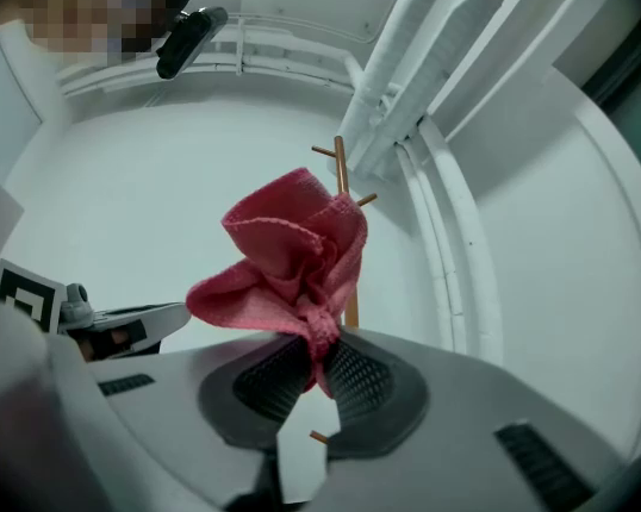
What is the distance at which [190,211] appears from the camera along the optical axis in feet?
2.42

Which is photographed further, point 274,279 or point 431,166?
point 431,166

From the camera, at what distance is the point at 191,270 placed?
0.67m

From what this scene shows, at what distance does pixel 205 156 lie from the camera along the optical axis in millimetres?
840

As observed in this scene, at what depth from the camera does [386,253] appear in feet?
3.26

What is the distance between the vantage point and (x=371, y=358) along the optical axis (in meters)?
0.07

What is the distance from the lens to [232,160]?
34.81 inches

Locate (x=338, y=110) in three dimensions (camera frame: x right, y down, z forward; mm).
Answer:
(178, -1324, 1321)

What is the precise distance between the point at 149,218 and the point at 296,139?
39.43 inches

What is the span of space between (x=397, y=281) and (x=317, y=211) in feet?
3.20

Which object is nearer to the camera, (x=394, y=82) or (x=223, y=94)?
(x=394, y=82)

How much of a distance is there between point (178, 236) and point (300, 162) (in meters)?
0.80

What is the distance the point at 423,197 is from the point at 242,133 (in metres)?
1.15

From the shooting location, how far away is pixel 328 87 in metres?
1.01

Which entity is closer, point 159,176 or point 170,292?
point 170,292

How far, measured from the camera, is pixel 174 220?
2.303 ft

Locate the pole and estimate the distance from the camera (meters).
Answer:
(341,173), 0.503 meters

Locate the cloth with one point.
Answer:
(290, 258)

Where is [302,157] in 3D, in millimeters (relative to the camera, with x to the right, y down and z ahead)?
(-116, -619, 1023)
